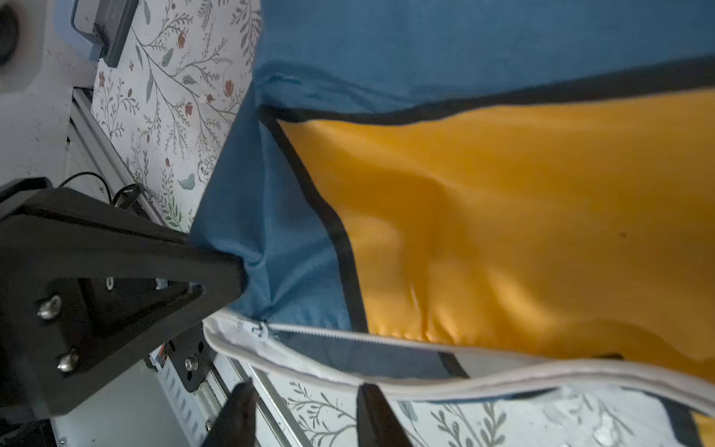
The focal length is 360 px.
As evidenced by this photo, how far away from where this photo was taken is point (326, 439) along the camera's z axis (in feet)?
0.76

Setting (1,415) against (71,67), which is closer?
(1,415)

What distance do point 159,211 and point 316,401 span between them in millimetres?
227

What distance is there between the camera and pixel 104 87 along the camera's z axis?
1.257ft

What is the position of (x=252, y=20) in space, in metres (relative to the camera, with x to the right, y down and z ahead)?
(-0.076, -0.136, 0.242)

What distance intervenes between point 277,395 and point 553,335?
0.18 metres

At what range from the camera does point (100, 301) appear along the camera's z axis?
11.8 centimetres

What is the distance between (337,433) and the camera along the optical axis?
0.739 ft

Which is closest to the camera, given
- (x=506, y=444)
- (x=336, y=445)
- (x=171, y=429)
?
(x=506, y=444)

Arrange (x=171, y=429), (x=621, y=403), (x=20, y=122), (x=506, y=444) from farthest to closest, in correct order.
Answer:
(x=20, y=122), (x=171, y=429), (x=506, y=444), (x=621, y=403)

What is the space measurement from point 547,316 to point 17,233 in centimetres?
17.3

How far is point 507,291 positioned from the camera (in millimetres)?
144

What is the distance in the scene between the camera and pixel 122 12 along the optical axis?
325mm

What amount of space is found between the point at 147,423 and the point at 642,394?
0.43 m

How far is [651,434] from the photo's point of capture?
0.15 meters

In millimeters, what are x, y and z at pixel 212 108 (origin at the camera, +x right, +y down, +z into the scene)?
(-118, -87, 272)

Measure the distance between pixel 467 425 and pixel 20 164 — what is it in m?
0.60

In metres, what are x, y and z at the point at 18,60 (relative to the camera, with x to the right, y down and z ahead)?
(-0.100, -0.045, 0.090)

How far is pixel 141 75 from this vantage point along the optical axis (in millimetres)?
332

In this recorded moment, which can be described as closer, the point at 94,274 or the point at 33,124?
the point at 94,274

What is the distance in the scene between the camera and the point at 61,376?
0.10m

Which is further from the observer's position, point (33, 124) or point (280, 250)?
point (33, 124)

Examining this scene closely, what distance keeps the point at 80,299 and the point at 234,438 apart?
8.0 cm
